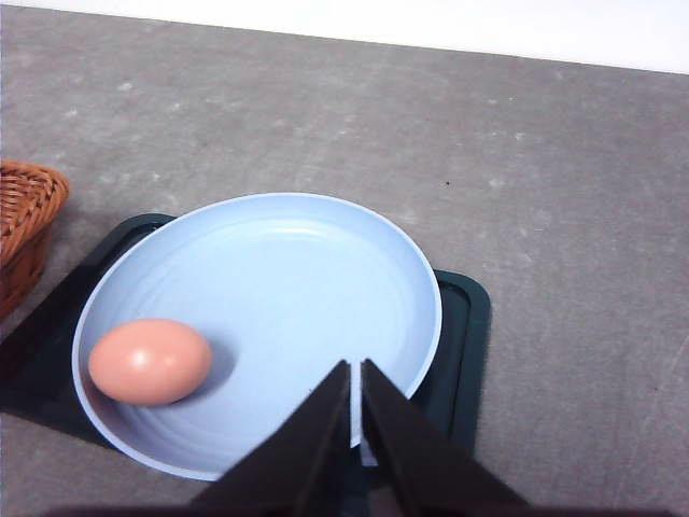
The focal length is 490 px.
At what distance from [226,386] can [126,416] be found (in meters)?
0.049

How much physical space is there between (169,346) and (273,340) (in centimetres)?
6.2

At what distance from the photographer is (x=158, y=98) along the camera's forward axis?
514 millimetres

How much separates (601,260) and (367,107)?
27.6 cm

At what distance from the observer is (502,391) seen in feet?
0.879

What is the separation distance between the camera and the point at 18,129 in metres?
0.468

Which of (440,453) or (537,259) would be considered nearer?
(440,453)

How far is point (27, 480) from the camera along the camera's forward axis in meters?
0.232

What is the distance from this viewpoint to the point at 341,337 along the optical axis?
0.924 ft

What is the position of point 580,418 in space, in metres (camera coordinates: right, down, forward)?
(0.119, 0.084, 0.257)

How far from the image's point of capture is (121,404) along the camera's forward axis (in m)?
0.245

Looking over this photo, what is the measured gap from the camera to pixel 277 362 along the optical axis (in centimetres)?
27.1

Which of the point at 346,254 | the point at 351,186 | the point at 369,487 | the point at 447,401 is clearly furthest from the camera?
the point at 351,186

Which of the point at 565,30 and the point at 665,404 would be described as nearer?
the point at 665,404

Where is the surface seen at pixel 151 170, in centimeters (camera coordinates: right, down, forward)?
(-17.4, -7.4, 41.9)

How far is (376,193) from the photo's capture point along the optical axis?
0.398 m

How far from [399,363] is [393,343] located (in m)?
0.017

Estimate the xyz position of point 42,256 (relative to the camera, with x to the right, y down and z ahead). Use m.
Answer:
(-0.200, 0.000, 0.315)

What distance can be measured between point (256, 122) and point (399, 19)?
252 mm

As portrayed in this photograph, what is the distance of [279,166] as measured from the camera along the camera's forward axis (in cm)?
42.5

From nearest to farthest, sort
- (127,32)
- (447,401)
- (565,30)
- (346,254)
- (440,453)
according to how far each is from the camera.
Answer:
(440,453) < (447,401) < (346,254) < (565,30) < (127,32)

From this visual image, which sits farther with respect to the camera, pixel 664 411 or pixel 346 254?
pixel 346 254

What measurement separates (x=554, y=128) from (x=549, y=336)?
259 millimetres
